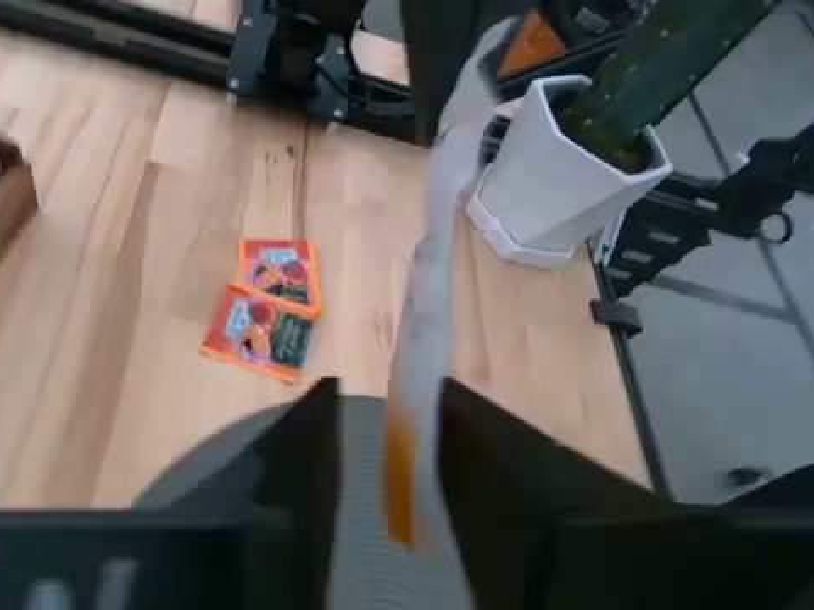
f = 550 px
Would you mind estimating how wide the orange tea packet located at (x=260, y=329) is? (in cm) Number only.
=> 7.5
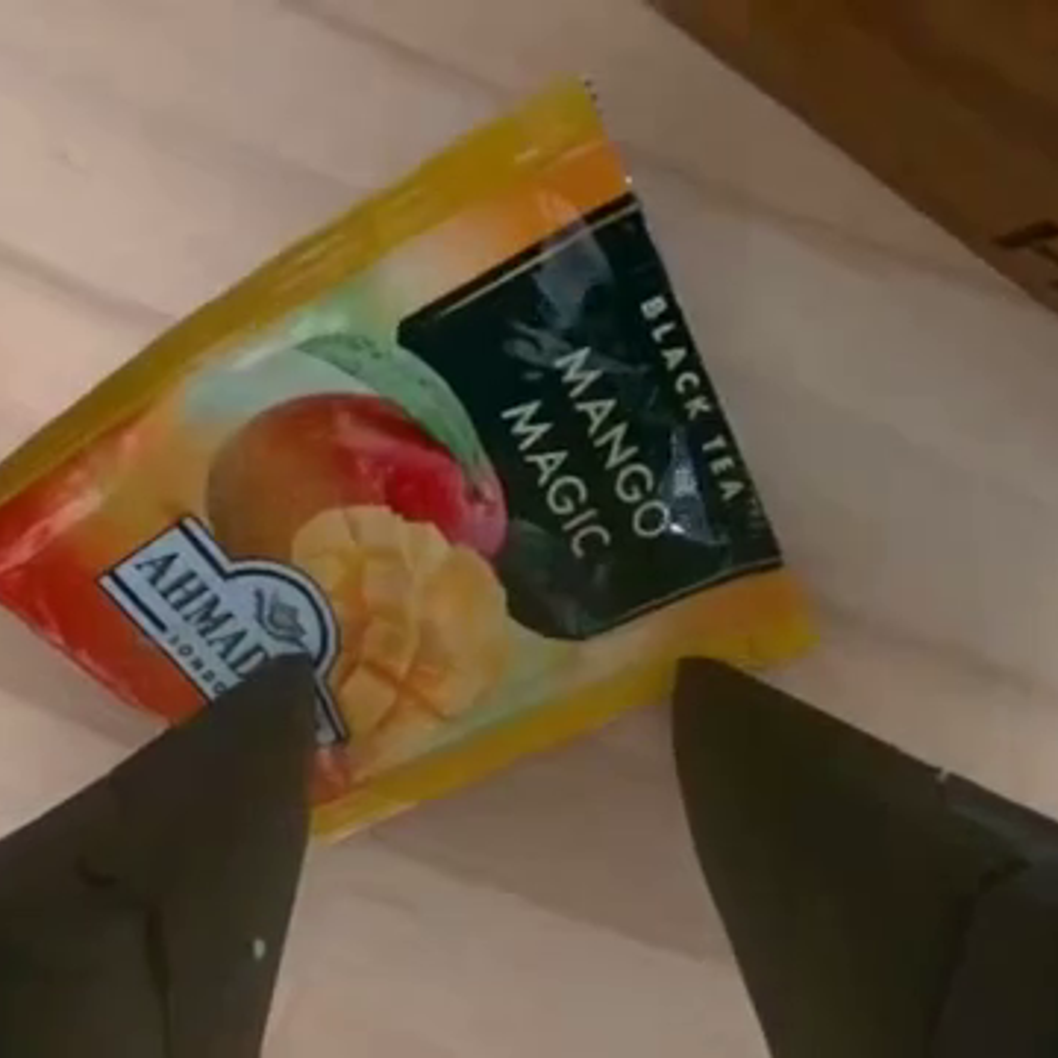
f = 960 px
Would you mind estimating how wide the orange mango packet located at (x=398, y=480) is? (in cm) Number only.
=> 7.0
